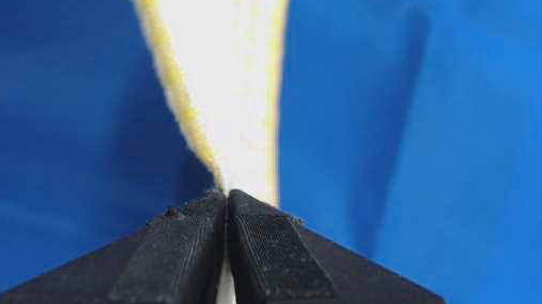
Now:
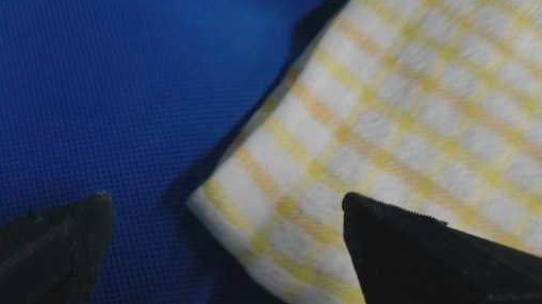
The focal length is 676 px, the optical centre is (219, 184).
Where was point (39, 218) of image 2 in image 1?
on the gripper
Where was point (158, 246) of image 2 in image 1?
out of view
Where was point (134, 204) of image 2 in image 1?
out of view
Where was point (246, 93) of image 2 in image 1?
out of view
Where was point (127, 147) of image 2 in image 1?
out of view
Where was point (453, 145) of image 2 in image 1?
out of view
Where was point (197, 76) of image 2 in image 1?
out of view
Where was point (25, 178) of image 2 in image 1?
out of view
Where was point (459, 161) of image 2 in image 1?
out of view
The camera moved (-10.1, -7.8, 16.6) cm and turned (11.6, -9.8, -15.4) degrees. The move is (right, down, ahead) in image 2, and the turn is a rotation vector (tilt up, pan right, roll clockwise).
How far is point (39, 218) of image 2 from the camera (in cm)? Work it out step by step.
Same point in image 1: it moves with the camera, so can't triangulate
Estimated depth: about 12.4 cm
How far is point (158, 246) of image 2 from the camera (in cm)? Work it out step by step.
Same point in image 1: out of view, so can't triangulate
Estimated depth: about 17.2 cm
